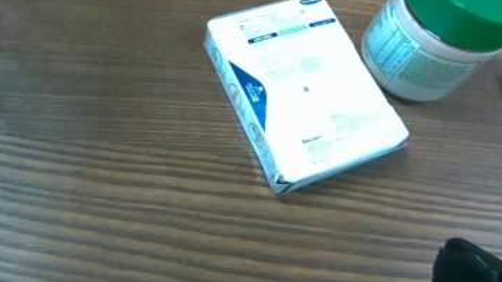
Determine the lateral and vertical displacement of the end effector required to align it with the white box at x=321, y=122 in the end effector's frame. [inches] right 2.6 in, down 1.9 in
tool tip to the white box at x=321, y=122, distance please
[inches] about 6.8 in
